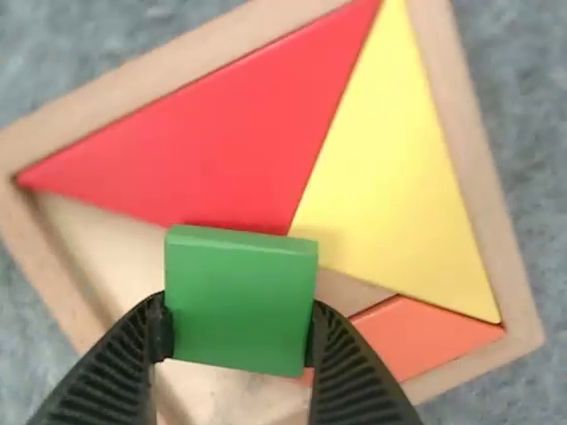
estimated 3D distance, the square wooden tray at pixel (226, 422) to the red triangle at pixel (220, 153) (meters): 0.09
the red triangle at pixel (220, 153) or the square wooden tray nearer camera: red triangle
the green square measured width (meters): 0.04
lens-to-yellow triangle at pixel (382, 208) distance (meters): 0.12
